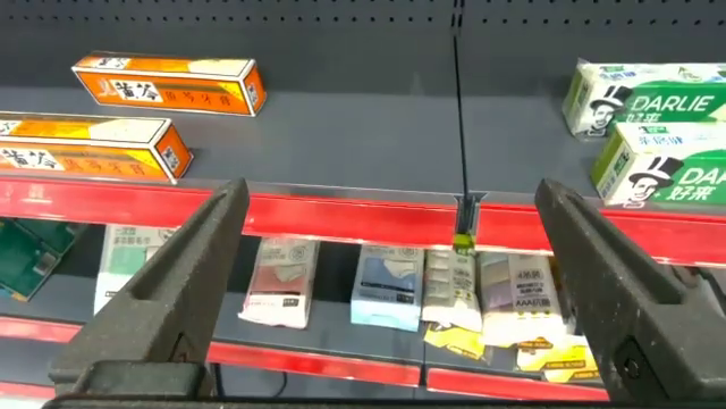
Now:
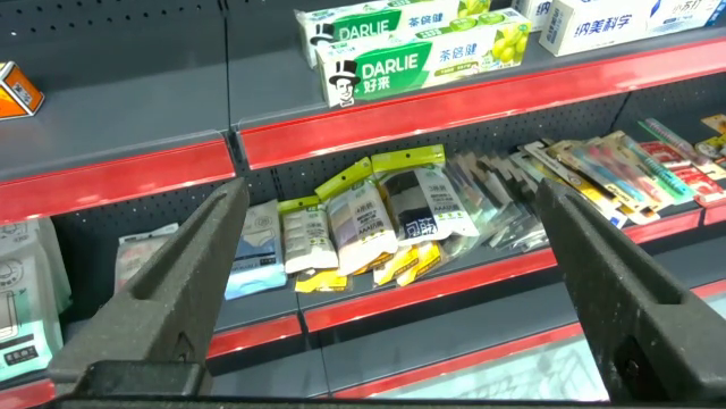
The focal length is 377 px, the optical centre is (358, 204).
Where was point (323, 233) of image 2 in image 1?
[470, 286]
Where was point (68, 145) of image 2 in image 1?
[285, 165]
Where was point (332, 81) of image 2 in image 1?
[634, 178]
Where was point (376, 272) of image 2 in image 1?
[521, 353]
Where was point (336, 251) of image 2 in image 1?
[481, 313]
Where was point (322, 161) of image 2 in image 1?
hidden
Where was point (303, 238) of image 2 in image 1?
[448, 284]
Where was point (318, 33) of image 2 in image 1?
[606, 96]
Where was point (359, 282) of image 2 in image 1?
[498, 357]
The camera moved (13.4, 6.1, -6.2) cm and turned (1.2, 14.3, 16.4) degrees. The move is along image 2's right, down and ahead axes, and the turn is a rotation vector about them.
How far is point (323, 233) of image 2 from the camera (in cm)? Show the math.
Same point in image 1: (470, 286)
Lens distortion: small
Corrected for the turn = (470, 286) rotated by (-1.2, -14.3, -16.4) degrees = (393, 270)
Shift in x = 393 - 323 = 70 px
Pixels from centre = 393 - 358 = 35 px
Depth = (focal length * move right - pixels from centre * move ahead) / shift = (377 * 13.4 - 35 * (-6.2)) / 70 = (5051.8 - (-217)) / 70 = 5268.8 / 70 = 75.3 cm
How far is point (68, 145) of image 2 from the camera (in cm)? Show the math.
Same point in image 1: (285, 165)
Lens distortion: small
Corrected for the turn = (285, 165) rotated by (-1.2, -14.3, -16.4) degrees = (174, 208)
Shift in x = 174 - 68 = 106 px
Pixels from centre = 174 - 358 = -184 px
Depth = (focal length * move right - pixels from centre * move ahead) / shift = (377 * 13.4 - (-184) * (-6.2)) / 106 = (5051.8 - 1140.8) / 106 = 3911 / 106 = 36.9 cm
